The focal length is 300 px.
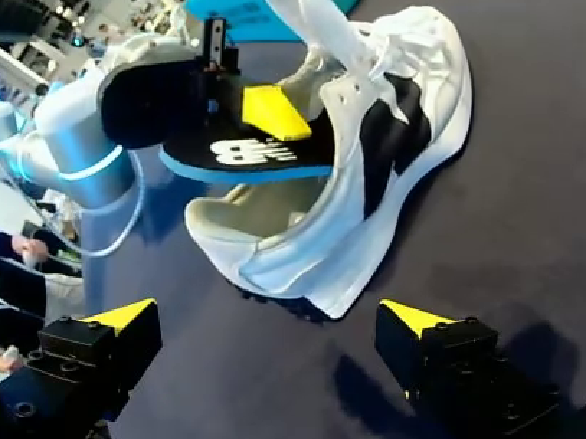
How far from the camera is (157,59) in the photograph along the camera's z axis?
0.645 feet

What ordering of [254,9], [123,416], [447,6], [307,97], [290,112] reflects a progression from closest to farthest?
[290,112]
[307,97]
[447,6]
[123,416]
[254,9]

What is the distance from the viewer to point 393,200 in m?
0.202

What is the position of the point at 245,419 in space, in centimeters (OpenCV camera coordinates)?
(-3.7, 17.4, 21.8)

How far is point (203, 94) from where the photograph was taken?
19.8 centimetres

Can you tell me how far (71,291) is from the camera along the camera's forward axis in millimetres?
1035

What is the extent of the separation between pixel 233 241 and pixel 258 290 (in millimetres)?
39

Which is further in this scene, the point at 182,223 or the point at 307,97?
the point at 182,223

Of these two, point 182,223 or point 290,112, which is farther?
point 182,223

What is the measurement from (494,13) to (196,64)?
1.031ft

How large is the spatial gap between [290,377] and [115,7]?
7696 millimetres

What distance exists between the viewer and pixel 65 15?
13.516ft

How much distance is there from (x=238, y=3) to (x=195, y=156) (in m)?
0.409

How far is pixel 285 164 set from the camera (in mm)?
138

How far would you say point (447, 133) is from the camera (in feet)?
0.637

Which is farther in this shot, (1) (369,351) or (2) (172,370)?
(2) (172,370)

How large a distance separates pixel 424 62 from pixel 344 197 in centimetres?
12.2

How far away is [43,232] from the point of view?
2665 millimetres

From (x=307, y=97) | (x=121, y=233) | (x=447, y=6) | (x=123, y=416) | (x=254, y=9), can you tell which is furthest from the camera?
(x=121, y=233)

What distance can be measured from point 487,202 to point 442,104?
0.076 m

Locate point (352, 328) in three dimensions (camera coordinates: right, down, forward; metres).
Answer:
(0.043, 0.079, 0.206)

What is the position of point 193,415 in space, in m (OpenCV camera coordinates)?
(-0.095, 0.201, 0.249)

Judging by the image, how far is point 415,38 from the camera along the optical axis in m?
0.177
